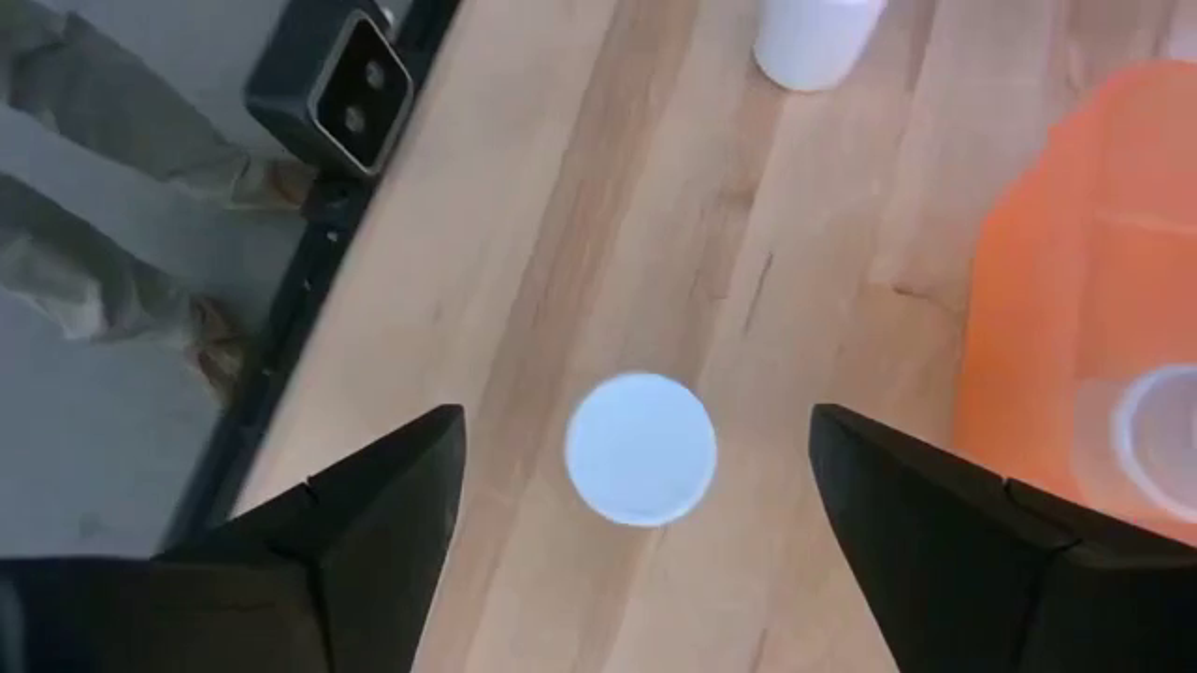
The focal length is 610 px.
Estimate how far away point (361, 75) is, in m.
0.206
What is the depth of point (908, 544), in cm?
7.9
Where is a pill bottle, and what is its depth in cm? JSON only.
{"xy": [638, 449], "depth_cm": 14.3}
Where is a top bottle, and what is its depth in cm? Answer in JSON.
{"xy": [812, 43], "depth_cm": 21.1}
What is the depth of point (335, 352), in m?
0.227
